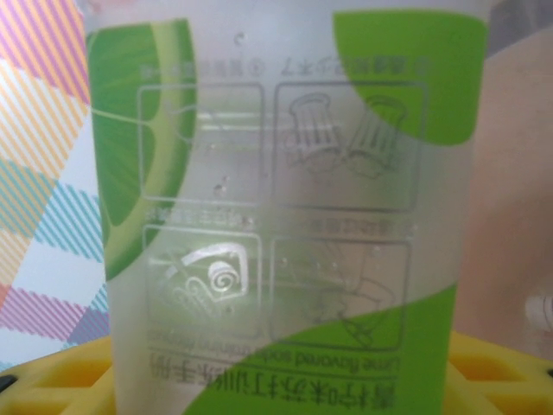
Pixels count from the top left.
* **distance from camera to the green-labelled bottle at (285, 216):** 5.3 cm
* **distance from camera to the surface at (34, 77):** 26.5 cm
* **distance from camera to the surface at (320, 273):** 5.3 cm
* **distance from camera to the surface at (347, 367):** 5.3 cm
